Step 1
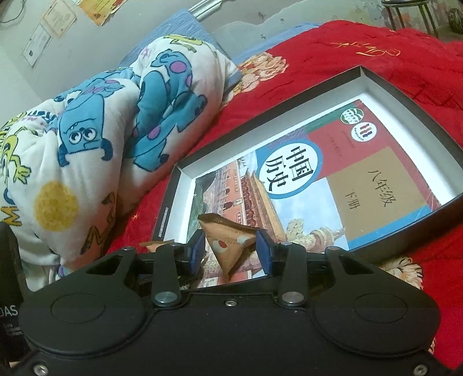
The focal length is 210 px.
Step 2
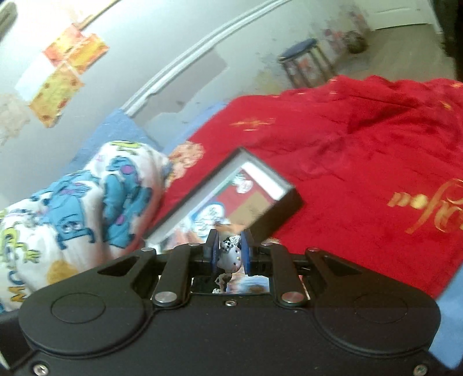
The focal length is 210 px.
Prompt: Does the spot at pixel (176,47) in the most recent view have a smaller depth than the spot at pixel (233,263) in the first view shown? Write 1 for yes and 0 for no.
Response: 0

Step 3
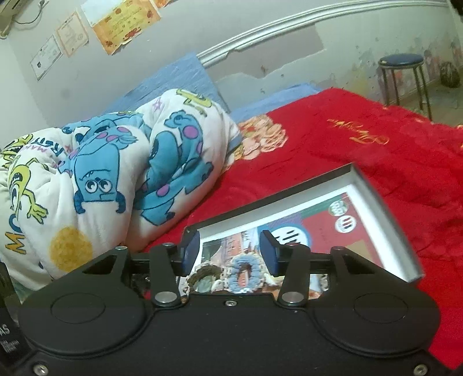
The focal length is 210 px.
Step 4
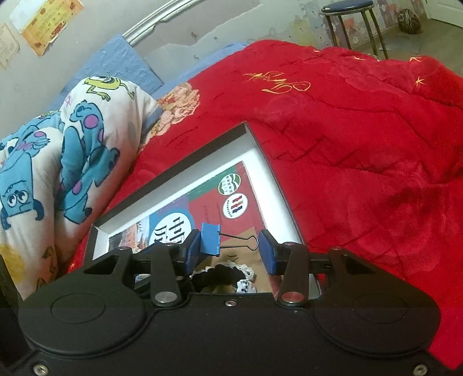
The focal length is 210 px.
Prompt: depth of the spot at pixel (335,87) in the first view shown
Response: Roughly 23.7 cm.

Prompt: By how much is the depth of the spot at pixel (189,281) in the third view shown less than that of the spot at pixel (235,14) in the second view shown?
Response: 93.1 cm.

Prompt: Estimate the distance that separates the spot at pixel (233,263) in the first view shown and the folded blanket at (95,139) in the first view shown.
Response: Roughly 33.1 cm.

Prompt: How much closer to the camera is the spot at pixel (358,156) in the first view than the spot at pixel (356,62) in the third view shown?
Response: 88.9 cm.

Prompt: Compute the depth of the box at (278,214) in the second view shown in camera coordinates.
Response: Roughly 28.4 cm.

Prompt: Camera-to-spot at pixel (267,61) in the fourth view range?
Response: Roughly 44.9 cm.

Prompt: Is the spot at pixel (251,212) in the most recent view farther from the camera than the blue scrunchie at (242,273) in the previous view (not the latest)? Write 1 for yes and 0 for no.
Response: 0

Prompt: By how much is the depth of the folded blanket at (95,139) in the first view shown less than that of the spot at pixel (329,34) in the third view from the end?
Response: 123.6 cm.

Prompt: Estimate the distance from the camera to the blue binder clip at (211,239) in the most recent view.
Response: Roughly 14.0 cm.

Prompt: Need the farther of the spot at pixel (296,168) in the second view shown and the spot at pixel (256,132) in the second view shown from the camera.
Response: The spot at pixel (256,132) in the second view shown.

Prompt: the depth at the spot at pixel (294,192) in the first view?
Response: Roughly 20.9 cm.

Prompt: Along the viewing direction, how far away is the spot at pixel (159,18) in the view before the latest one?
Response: Roughly 89.2 cm.

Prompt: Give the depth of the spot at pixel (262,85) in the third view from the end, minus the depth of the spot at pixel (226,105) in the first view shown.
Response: 96.2 cm.

